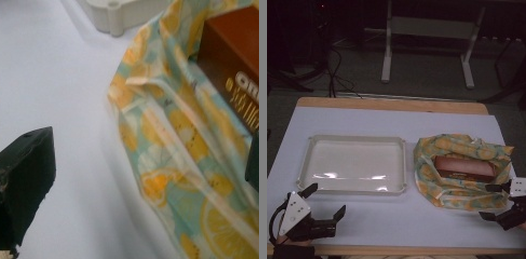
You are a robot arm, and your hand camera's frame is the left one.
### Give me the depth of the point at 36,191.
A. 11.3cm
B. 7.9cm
B

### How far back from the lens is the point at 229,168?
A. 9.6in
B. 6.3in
B

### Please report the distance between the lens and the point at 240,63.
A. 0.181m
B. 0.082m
A

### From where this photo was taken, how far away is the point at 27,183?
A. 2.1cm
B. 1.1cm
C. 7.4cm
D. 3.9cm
C

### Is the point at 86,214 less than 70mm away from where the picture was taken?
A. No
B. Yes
A

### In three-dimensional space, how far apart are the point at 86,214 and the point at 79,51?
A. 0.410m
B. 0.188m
B

